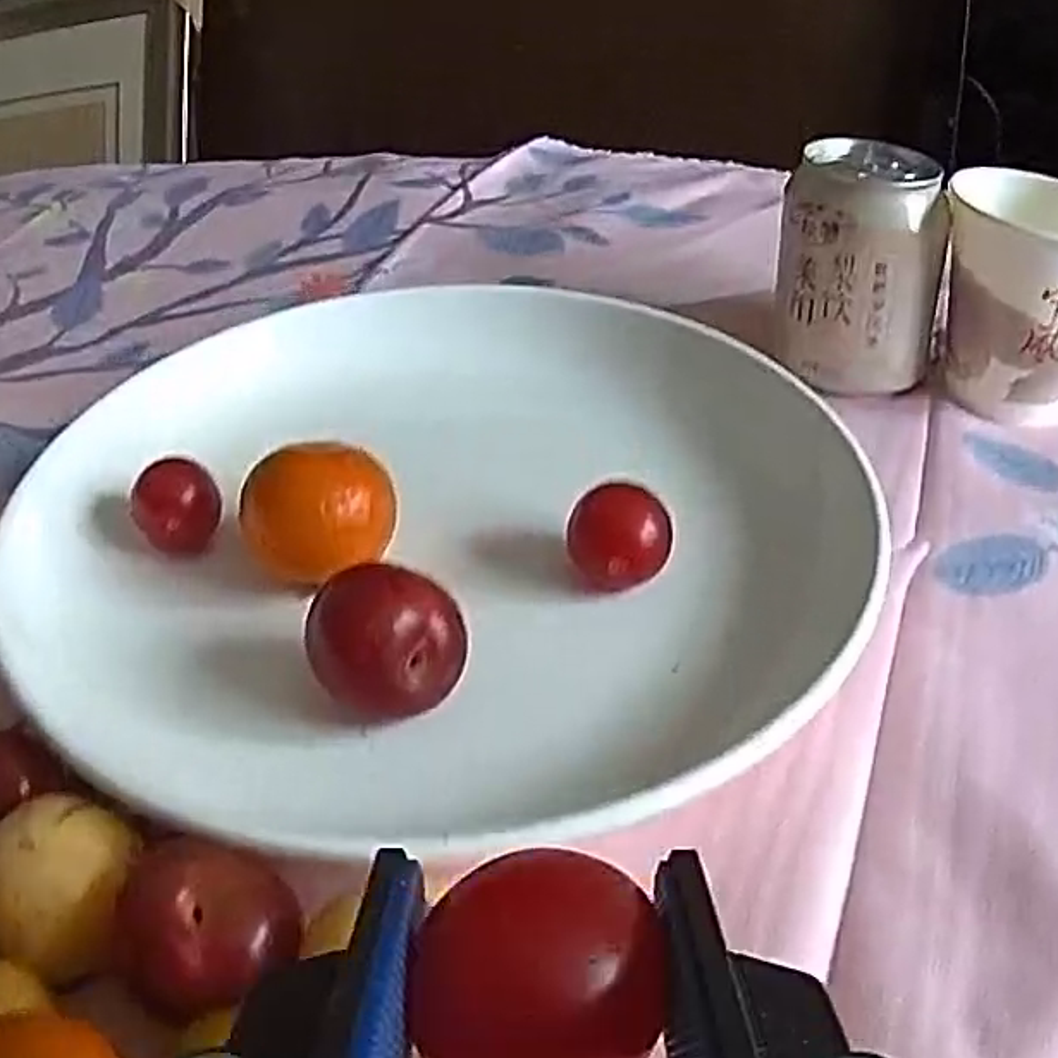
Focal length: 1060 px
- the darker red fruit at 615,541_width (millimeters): 29
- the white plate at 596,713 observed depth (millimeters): 268
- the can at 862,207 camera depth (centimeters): 34.6
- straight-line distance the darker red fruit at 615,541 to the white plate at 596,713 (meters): 0.049
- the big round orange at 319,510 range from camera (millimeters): 281
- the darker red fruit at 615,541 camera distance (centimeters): 28.8
